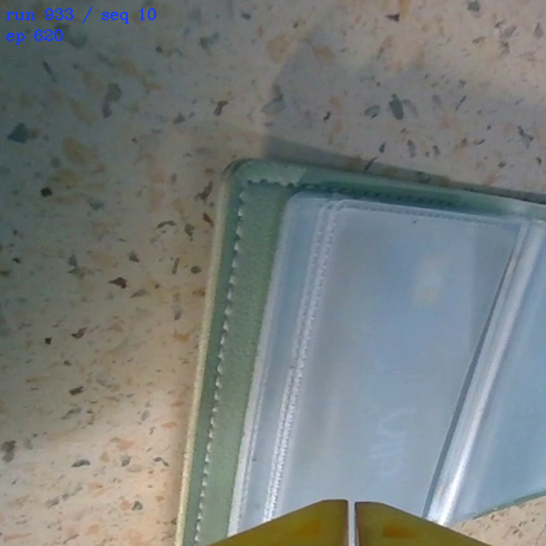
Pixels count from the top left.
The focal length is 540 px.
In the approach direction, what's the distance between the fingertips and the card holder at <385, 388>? Roughly 1.5 inches
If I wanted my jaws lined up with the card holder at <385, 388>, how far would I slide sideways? Right by 0.3 inches
